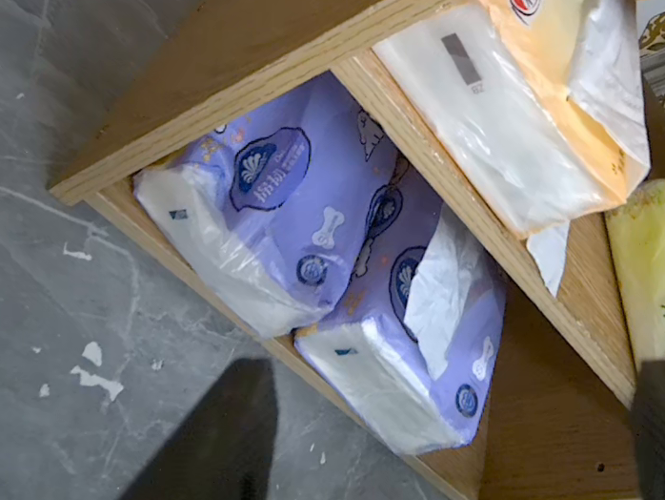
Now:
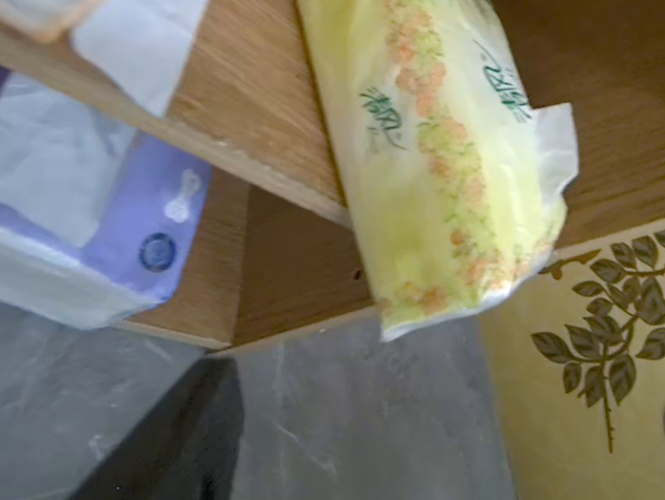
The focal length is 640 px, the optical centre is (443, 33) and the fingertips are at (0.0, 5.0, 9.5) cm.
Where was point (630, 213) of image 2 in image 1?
out of view
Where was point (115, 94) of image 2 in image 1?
[537, 278]
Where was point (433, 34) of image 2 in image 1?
out of view
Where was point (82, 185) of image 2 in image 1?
[445, 333]
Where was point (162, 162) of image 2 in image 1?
[477, 328]
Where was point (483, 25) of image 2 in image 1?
out of view
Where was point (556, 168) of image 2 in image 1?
out of view
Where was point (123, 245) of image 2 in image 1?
[448, 388]
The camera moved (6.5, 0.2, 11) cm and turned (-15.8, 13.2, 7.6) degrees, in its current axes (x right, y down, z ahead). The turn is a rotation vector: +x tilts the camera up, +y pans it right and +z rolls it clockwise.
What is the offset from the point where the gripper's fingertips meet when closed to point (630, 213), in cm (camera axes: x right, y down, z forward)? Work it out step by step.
In image 1: out of view, so can't triangulate
Depth: about 26.5 cm
Right of the camera: about 7.7 cm
Down from the camera: about 6.9 cm
Offset = (right, down, depth) - fingertips = (7.7, 6.9, 26.5) - (0.0, 5.0, 9.5) = (7.7, 1.9, 17.0) cm
Is that point where the fingertips would close? no
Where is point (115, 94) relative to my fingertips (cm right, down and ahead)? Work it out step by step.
In image 1: (537, 278)
Lens distortion: small
Corrected for the turn = (537, 278) rotated by (15.8, -13.2, -7.6) degrees = (405, 85)
Parallax in x = 405 - 115 = 290 px
Pixels from centre = 405 - 443 = -38 px
Depth = (focal length * move right - pixels from centre * move ahead) / parallax = (640 * 6.5 - (-38) * 11) / 290 = (4160 - (-418)) / 290 = 4578 / 290 = 15.8 cm
Right of the camera = (x - centre x) * depth / focal length = (115 - 443) * 15.8 / 640 = -8.1 cm
Down from the camera = (y - centre y) * depth / focal length = (94 - 33) * 15.8 / 640 = 1.5 cm
Offset = (right, down, depth) - fingertips = (-8.1, 1.5, 15.8) - (0.0, 5.0, 9.5) = (-8.1, -3.5, 6.3) cm
Is that point where the fingertips would close? no
